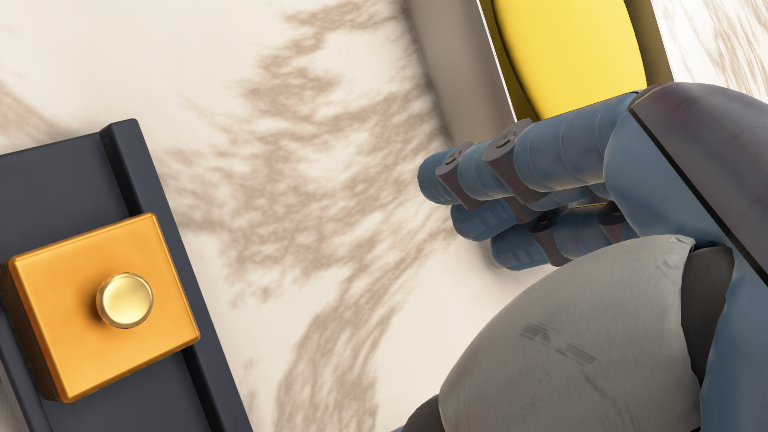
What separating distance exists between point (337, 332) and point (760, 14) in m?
0.716

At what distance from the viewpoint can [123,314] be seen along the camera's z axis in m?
0.249

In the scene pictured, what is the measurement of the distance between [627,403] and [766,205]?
0.026m

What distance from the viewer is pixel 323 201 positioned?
0.382 metres

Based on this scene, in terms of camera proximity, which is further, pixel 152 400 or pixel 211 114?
pixel 211 114

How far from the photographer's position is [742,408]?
0.214 feet

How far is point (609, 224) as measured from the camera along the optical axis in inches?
6.32

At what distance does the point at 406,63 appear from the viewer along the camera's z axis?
43.9cm

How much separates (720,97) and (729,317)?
44mm

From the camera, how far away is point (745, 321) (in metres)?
0.067

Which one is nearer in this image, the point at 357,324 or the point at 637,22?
the point at 357,324

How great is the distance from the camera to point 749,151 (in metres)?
0.085

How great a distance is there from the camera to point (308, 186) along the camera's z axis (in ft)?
1.238

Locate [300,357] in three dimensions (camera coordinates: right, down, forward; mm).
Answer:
(-42, 71, 359)

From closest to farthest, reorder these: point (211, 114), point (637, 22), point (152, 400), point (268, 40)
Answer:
point (152, 400), point (211, 114), point (268, 40), point (637, 22)

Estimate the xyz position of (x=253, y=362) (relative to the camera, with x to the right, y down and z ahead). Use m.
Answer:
(-0.063, 0.070, 0.342)

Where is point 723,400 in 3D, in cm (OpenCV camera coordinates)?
(3.2, 1.8, 6.8)

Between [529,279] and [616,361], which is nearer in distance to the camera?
[616,361]

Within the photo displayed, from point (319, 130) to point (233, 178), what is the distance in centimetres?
6.1

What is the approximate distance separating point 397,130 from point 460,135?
0.141 ft

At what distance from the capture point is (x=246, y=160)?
35.5 cm

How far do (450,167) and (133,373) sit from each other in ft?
0.611

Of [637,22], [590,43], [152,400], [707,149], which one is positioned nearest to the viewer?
[707,149]
